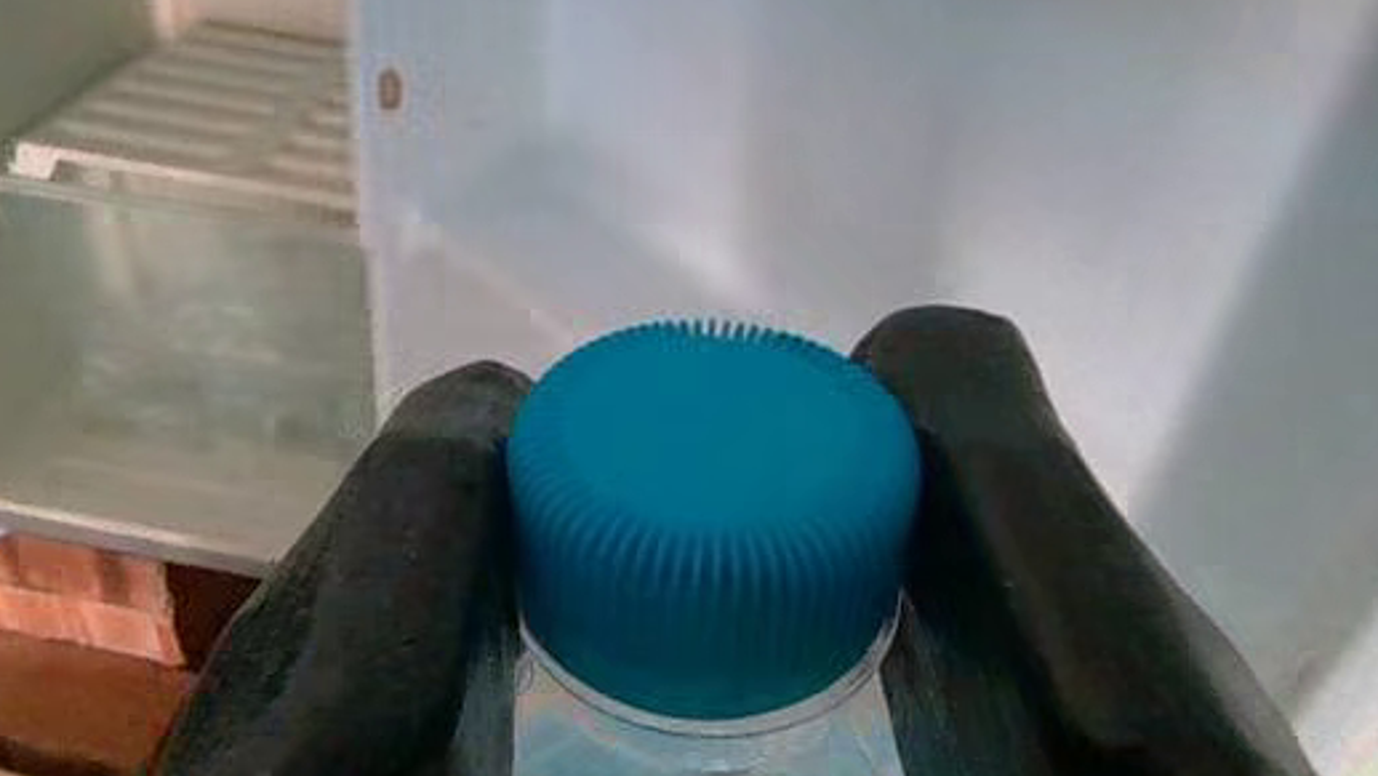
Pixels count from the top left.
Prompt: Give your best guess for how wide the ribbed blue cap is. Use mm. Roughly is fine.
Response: 27

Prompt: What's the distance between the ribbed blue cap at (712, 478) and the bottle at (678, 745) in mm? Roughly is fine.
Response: 20

